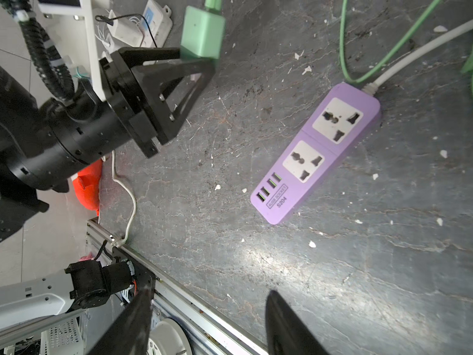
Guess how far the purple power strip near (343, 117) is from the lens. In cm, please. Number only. 20.5
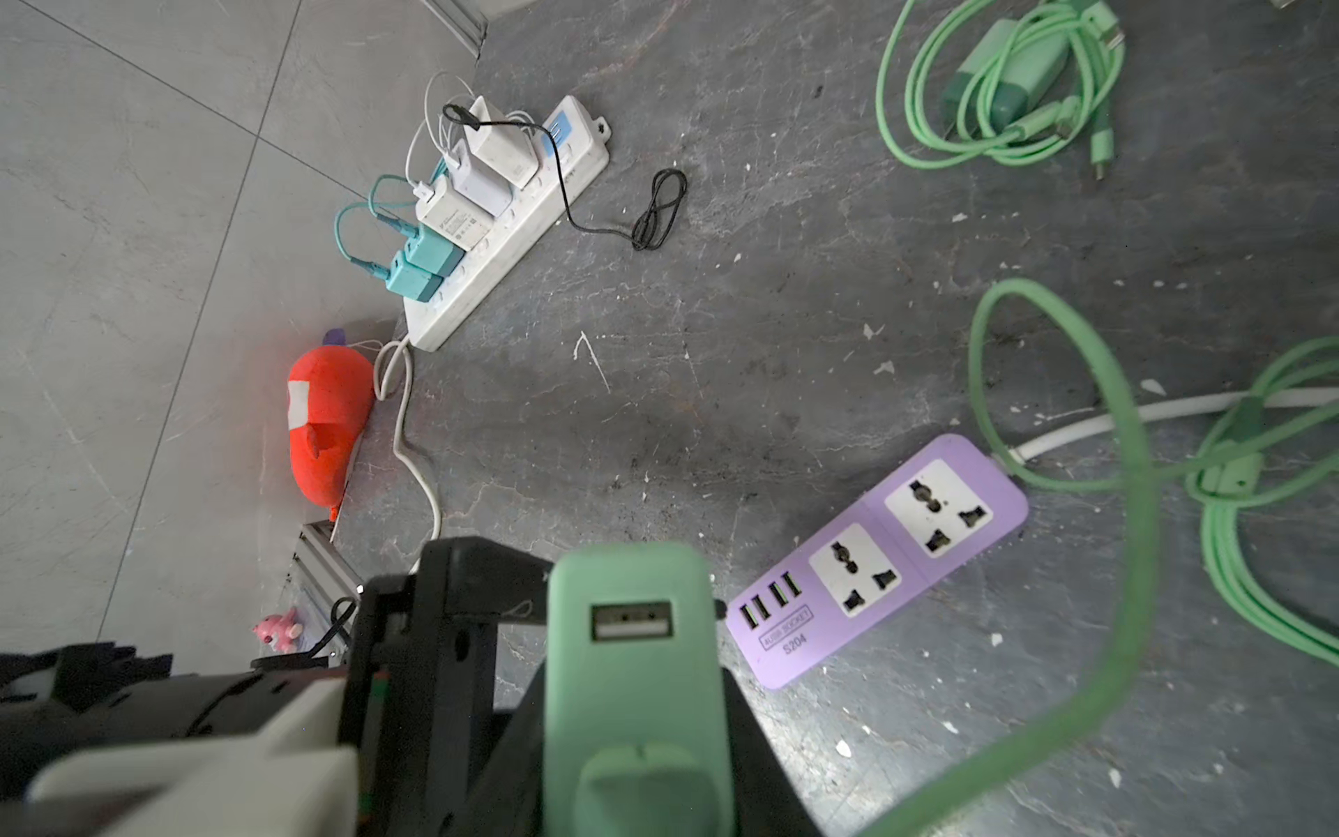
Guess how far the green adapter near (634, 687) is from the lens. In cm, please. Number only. 6.6
